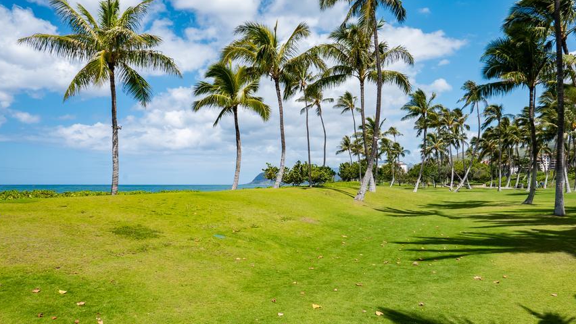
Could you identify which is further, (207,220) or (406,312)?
(207,220)

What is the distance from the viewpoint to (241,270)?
868cm

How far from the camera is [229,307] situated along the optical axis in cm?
639

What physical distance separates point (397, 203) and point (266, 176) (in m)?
19.7

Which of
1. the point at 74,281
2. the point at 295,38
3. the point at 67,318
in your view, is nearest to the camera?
the point at 67,318

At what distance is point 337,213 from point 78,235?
1314 centimetres

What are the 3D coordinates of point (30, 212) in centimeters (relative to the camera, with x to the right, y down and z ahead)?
(-813, 159, 1047)

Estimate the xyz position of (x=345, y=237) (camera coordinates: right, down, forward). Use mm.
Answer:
(2595, 3359, 14323)

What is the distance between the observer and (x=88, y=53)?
19.8 metres

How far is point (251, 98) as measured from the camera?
29063 millimetres

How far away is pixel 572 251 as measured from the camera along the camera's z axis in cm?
950

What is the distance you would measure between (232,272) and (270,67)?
22.1 m

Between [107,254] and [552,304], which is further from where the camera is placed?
[107,254]

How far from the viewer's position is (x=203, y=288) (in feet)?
23.4

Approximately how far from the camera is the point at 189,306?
6.21 m

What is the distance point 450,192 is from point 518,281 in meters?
46.9

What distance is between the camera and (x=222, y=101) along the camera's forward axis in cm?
2815

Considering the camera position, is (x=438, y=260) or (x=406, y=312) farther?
(x=438, y=260)

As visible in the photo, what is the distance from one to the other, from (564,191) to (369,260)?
44.7 metres

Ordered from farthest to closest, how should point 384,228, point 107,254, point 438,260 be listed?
point 384,228
point 438,260
point 107,254

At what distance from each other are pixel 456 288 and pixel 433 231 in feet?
26.4

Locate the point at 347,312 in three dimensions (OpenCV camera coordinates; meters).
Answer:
(1.17, 2.95, 6.21)

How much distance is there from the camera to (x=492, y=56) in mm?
26671
